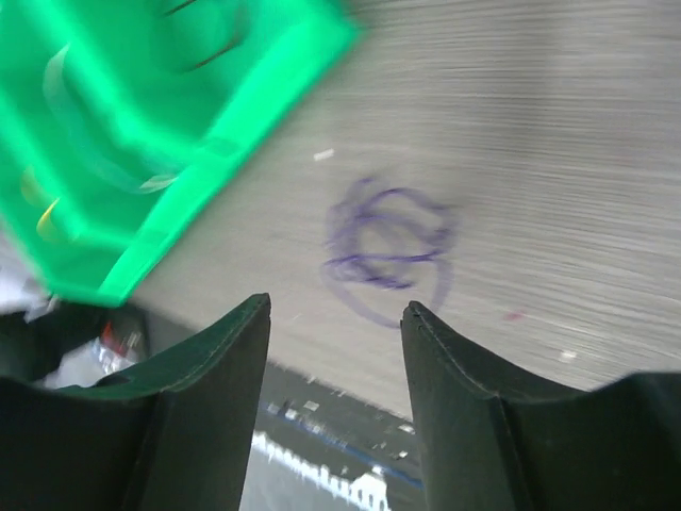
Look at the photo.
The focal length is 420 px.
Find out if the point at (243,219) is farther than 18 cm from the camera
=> yes
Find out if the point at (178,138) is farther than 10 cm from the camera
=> yes
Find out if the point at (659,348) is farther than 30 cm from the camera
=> no
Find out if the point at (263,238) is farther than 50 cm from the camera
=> no
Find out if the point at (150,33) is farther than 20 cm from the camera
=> yes
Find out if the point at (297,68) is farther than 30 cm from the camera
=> no
